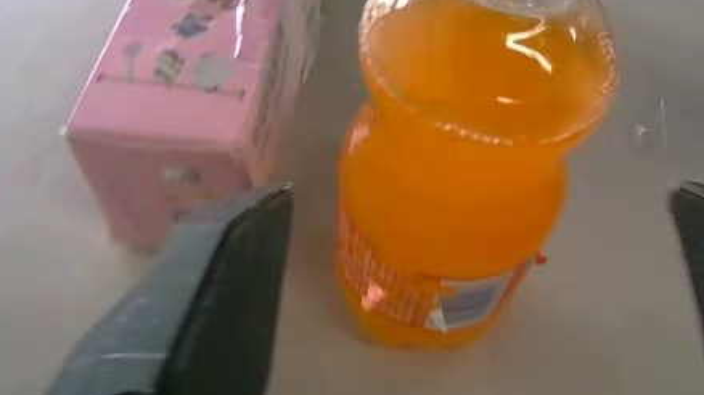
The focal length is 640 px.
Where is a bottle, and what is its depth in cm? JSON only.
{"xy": [489, 60], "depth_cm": 11.3}
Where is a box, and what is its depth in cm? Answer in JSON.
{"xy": [182, 113], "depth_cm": 17.2}
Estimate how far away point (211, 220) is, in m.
0.081
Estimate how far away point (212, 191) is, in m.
0.182
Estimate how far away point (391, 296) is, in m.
0.162
